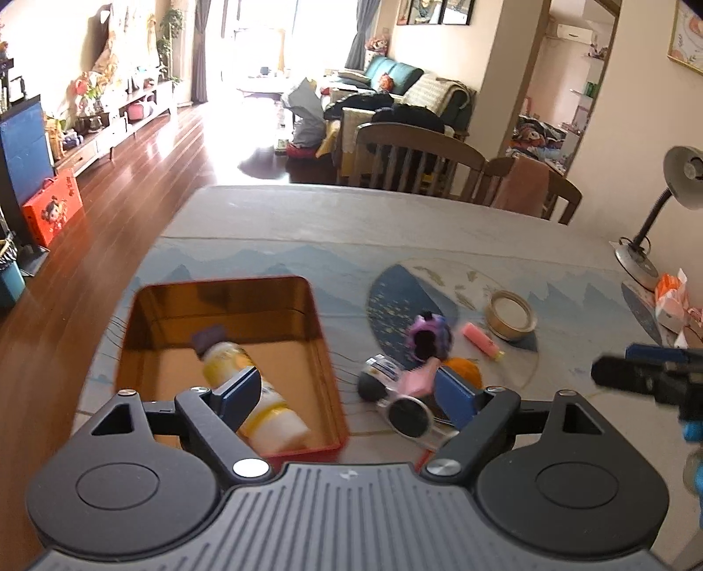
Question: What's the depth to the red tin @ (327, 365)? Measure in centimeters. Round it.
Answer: I'd estimate 27 cm.

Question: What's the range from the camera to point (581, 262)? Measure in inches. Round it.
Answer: About 23 in.

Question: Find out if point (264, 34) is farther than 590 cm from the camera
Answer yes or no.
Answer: no

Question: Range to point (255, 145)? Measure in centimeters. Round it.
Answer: Approximately 274 cm.

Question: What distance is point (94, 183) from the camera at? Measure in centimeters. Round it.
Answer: Estimated at 197 cm.

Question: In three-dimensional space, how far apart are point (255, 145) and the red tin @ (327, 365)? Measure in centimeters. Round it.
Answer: Roughly 296 cm in a straight line.

